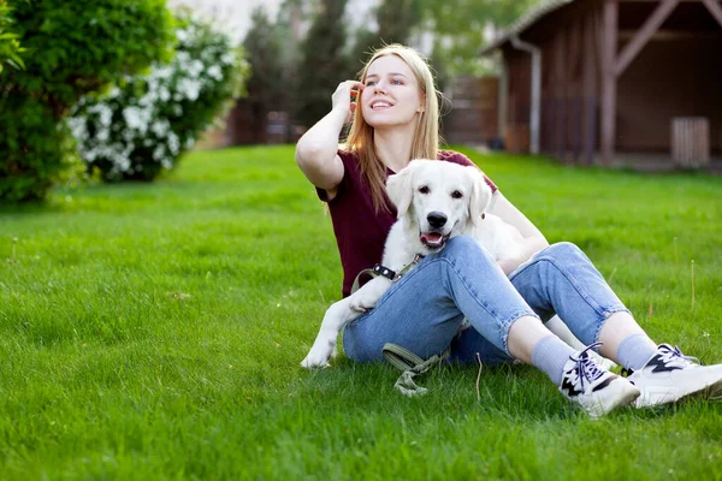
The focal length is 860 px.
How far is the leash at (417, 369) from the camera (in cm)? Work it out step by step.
Endpoints: (382, 351), (449, 352)
Real span ≈ 27.0 cm
Span in pixels = √((449 - 382)² + (352 - 351)²) = 67 px
Depth = focal length × real span / span in pixels = 860 × 27.0 / 67 = 346.6 cm
